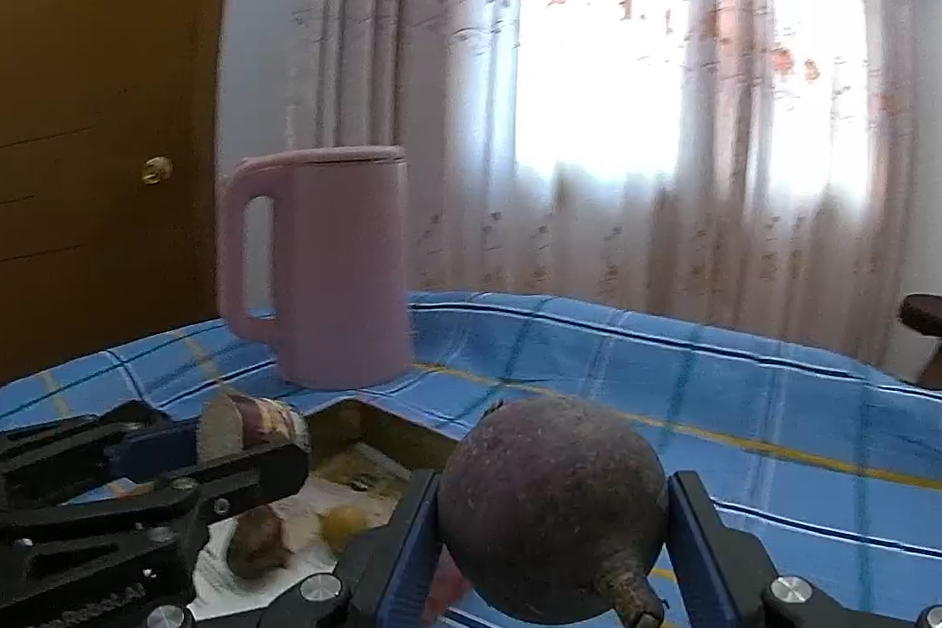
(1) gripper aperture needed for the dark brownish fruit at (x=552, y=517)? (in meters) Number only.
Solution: 0.045
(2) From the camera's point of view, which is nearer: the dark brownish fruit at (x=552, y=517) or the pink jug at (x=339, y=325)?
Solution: dark brownish fruit
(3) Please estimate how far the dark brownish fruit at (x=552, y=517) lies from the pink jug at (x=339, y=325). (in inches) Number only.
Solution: 16.2
